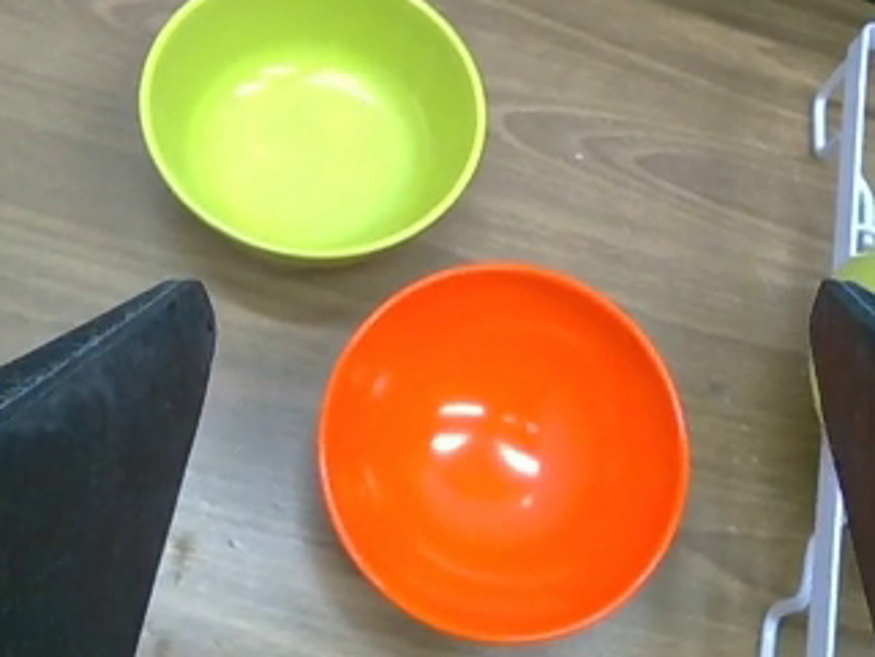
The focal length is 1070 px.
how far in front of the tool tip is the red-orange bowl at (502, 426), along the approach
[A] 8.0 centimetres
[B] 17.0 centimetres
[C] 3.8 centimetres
A
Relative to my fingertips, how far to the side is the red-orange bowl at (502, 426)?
1.1 centimetres to the left
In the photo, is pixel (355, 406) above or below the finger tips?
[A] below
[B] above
A
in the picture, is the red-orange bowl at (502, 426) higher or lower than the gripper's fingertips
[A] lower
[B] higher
A
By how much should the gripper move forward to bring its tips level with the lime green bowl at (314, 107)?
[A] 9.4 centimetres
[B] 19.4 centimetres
B
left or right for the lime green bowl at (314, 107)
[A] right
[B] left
B
